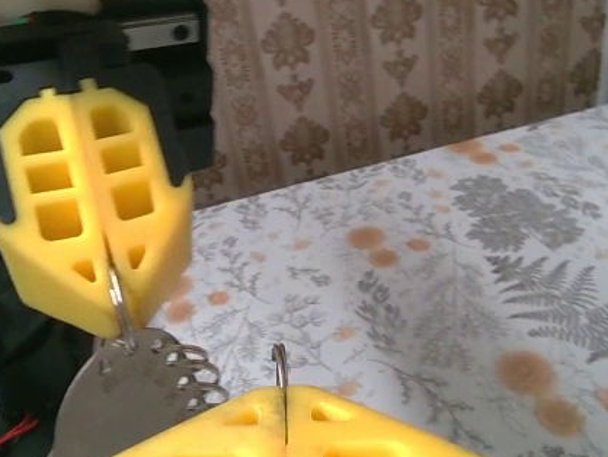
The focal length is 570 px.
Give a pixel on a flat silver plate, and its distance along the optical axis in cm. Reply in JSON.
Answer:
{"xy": [131, 392], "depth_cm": 14.4}

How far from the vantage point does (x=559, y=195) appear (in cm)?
60.4

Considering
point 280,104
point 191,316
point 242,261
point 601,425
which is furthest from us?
point 280,104

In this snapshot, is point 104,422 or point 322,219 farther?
point 322,219

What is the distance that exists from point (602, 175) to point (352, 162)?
312 mm

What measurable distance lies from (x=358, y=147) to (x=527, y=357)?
0.42 metres

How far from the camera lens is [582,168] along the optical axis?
642mm

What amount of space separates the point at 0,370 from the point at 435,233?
407 mm

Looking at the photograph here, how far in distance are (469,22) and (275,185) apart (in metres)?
0.33

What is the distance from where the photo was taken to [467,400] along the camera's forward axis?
414 millimetres

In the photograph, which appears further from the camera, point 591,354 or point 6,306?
point 591,354

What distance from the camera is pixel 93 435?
5.63 inches

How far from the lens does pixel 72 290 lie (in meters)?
0.14

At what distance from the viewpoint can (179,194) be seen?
0.491 ft

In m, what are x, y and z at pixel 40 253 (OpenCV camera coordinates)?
(-0.064, 0.006, 0.134)

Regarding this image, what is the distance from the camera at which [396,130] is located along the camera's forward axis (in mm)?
790

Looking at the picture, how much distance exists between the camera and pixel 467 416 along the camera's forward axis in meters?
0.40

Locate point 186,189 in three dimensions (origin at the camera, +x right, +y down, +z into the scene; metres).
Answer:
(-0.031, -0.010, 0.151)
